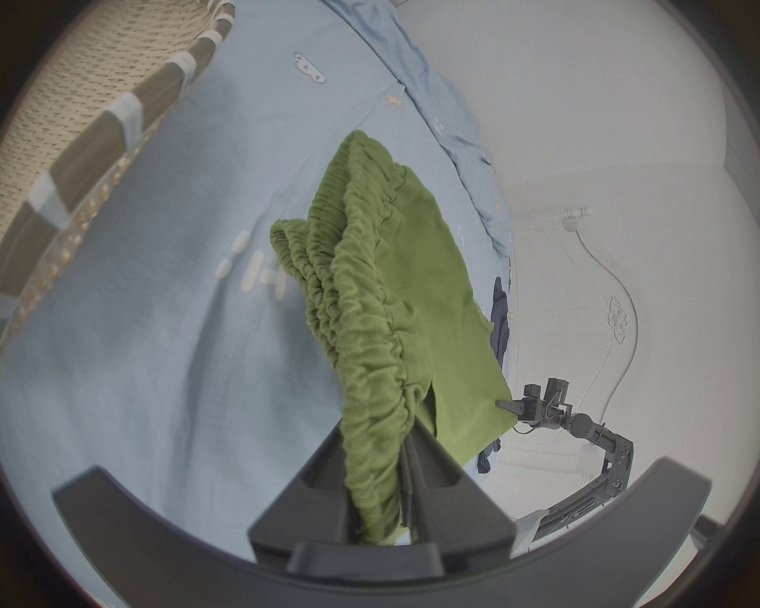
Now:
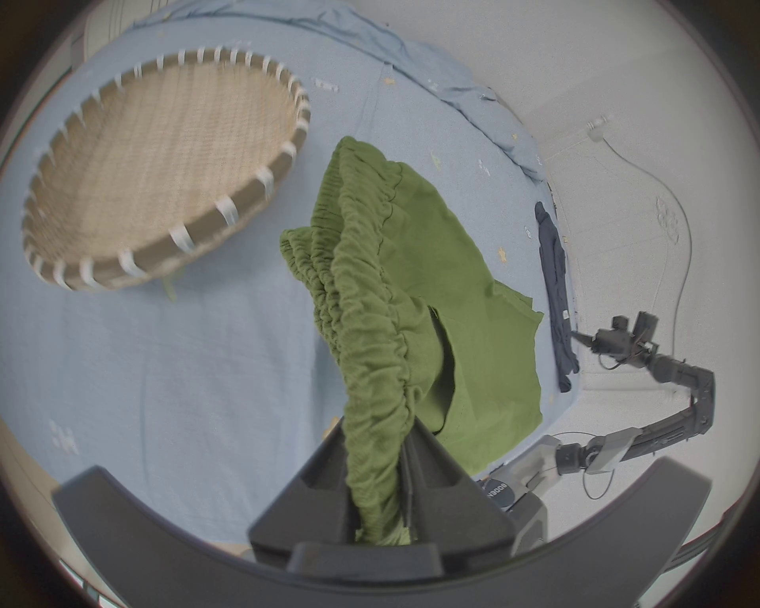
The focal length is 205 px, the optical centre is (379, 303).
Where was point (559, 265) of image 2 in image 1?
[501, 345]
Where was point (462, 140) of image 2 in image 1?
[447, 196]
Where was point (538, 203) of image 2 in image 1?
[497, 279]
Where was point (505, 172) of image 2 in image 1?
[477, 242]
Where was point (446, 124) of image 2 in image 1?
[437, 172]
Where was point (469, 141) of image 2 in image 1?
[454, 199]
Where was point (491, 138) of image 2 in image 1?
[474, 201]
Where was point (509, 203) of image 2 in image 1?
[473, 279]
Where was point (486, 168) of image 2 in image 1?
[462, 234]
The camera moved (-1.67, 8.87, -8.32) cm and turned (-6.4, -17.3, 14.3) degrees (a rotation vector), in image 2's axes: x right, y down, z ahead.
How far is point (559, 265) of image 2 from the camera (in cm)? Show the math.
In image 1: (501, 345)
Lens distortion: too large to triangulate
Estimated depth ≈ 61.9 cm
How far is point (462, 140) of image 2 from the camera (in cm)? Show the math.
In image 1: (447, 196)
Lens distortion: too large to triangulate
Estimated depth ≈ 39.9 cm
